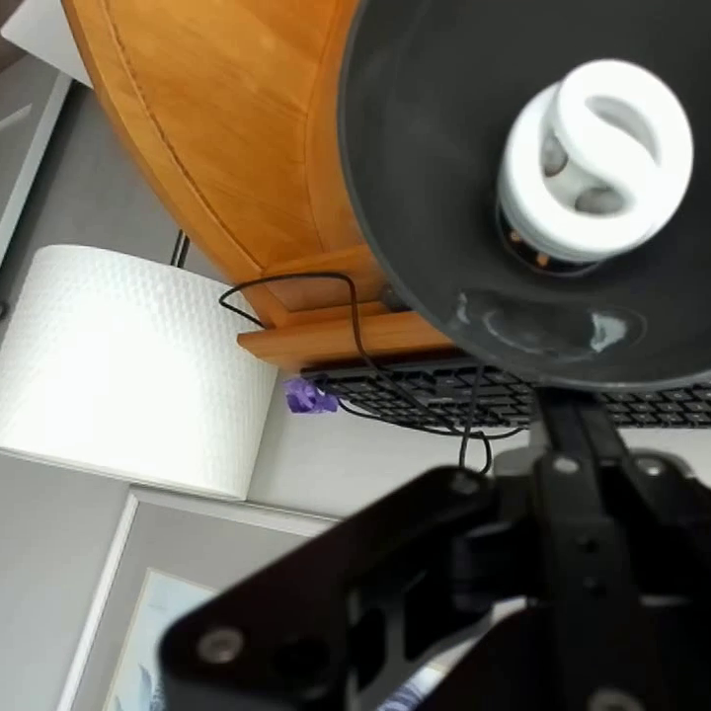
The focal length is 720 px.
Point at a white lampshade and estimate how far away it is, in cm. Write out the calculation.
Pixel: (128, 391)
Opposite edges: (105, 474), (157, 263)
Size in the image = √((157 - 105)² + (474 - 263)²) = 217 px
Real size ≈ 23.4 cm
Depth = focal length × real size / size in the image = 720 × 23.4 / 217 = 77.6 cm
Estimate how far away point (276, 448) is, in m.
0.985
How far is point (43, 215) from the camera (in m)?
2.144
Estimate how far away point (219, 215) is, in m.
0.592
